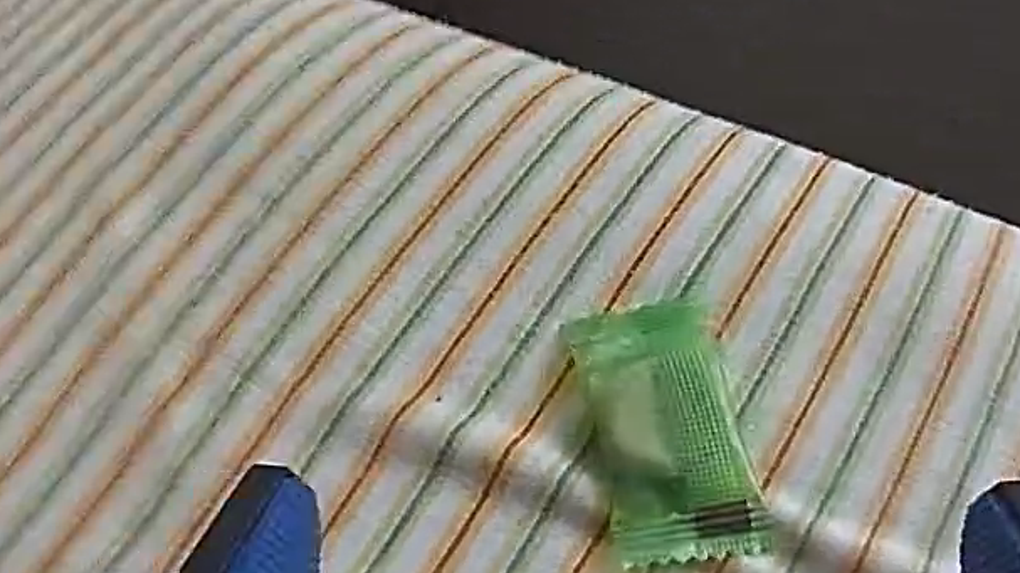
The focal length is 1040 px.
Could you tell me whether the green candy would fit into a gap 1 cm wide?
No
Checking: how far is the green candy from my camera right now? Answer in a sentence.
From where the picture was taken, the green candy is about 16.1 cm away.
